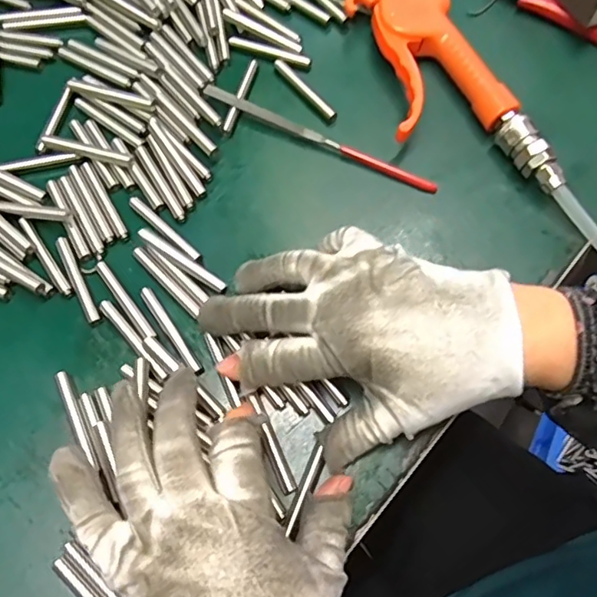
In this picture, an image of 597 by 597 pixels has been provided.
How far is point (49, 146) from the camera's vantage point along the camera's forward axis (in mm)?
347

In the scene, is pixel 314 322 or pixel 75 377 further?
pixel 75 377

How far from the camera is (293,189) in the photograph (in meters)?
0.35

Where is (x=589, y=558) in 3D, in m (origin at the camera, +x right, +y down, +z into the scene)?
(0.184, 0.164, 0.349)

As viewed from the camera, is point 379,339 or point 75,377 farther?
point 75,377

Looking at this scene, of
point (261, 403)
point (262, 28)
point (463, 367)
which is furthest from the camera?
point (262, 28)

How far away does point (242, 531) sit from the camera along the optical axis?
224 millimetres

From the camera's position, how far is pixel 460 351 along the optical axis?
25.0 cm

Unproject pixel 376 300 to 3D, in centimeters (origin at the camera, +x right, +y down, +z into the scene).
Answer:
(3.7, 0.1, 26.4)

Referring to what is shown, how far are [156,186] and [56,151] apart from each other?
70 millimetres

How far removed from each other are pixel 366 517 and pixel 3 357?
21.6 cm

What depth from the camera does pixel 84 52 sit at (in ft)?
1.24

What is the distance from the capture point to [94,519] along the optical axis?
24.5cm

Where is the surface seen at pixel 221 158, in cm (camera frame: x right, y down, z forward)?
(-4.9, -9.0, 35.5)

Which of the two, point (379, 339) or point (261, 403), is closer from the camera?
point (379, 339)

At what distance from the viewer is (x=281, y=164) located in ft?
1.16

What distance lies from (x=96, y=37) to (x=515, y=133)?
0.29 m

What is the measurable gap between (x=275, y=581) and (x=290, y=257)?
5.95 inches

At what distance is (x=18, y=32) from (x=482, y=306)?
1.186 feet

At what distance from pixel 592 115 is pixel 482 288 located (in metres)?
0.19

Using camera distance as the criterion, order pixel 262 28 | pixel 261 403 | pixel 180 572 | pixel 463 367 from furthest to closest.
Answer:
1. pixel 262 28
2. pixel 261 403
3. pixel 463 367
4. pixel 180 572

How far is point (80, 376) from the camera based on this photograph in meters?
0.30

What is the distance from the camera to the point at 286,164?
35.2 cm
